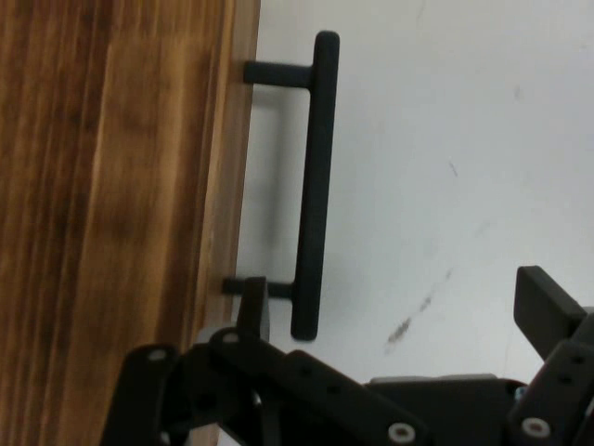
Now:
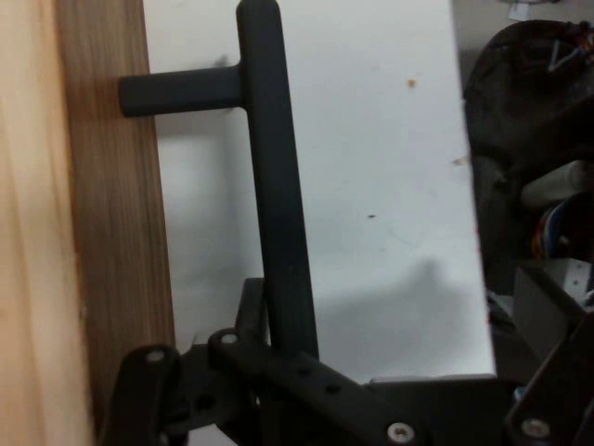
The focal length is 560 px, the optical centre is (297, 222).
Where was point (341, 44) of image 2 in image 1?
out of view
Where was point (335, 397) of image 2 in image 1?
on the gripper
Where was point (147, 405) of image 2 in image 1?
on the gripper
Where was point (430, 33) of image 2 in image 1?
out of view
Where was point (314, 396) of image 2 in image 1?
on the gripper
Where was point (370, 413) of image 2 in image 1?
on the gripper
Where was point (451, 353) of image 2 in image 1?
out of view
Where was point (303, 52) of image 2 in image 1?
out of view
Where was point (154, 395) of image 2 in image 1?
on the gripper
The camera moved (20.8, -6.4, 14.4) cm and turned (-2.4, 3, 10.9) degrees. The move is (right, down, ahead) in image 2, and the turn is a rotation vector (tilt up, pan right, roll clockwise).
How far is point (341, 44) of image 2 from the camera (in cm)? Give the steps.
Same point in image 1: out of view, so can't triangulate
Depth by eye ≈ 28.8 cm
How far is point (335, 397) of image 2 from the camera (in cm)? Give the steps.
Same point in image 1: it moves with the camera, so can't triangulate
Depth by eye ≈ 10.6 cm
